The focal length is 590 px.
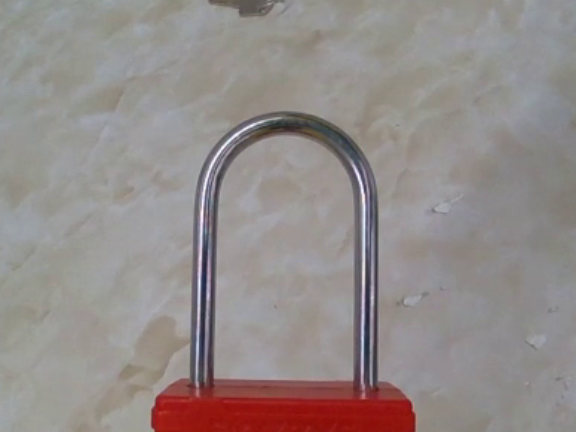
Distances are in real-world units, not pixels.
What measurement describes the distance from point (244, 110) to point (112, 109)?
0.099 m

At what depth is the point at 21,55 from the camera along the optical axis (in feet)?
1.529

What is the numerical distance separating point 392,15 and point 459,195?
141mm

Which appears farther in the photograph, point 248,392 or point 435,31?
point 435,31

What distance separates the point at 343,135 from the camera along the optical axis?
0.104 metres

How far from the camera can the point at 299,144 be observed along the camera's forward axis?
33.6cm

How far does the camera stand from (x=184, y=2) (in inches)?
17.38

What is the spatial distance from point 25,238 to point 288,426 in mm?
316

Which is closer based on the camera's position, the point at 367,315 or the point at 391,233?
the point at 367,315

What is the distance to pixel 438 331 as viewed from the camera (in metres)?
0.254

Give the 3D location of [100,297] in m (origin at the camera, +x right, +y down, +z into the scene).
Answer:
(-0.103, 0.045, 0.315)

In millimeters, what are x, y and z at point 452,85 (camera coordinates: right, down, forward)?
(90, -71, 328)

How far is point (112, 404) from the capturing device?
27.7 cm

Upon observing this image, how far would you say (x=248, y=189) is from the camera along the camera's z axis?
12.89 inches

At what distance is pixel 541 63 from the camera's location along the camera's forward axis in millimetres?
320

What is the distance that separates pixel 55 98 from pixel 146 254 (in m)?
0.170

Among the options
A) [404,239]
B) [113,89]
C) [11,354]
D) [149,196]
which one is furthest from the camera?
[113,89]

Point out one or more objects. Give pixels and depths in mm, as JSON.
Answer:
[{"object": "key", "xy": [247, 2], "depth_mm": 418}]
